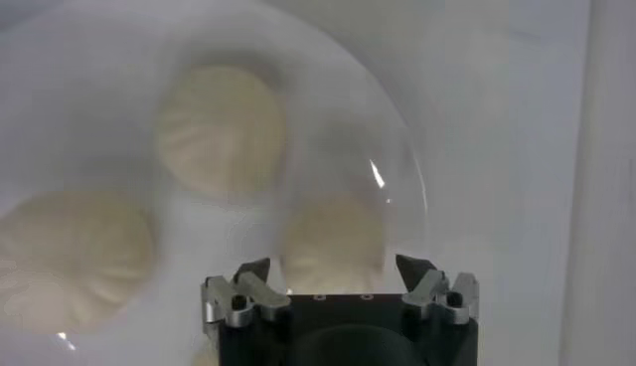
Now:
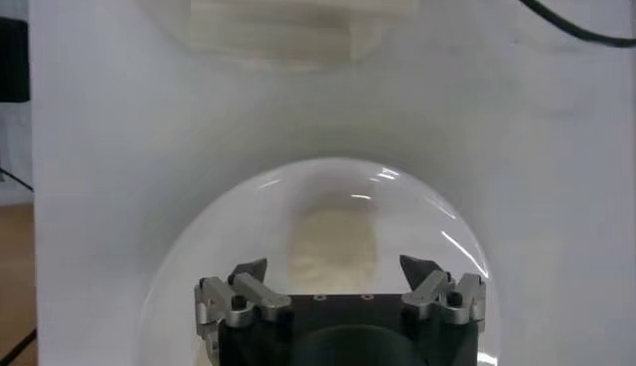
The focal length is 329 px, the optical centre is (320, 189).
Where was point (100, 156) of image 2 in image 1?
out of view
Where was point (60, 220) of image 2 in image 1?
out of view
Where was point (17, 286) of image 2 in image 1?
out of view
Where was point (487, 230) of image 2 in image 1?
[424, 142]
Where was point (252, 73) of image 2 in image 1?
out of view
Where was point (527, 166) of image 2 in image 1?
[475, 78]
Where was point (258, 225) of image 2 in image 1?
[120, 68]
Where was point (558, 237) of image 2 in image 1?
[499, 165]
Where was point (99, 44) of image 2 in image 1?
out of view
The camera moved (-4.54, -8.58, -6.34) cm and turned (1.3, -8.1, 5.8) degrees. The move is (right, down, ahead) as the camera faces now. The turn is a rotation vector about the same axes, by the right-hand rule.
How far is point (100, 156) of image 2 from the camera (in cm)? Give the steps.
Match in image 1: out of view, so can't triangulate
Depth ~ 26.3 cm
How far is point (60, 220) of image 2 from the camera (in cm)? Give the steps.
Match in image 1: out of view, so can't triangulate
Depth ~ 25.7 cm
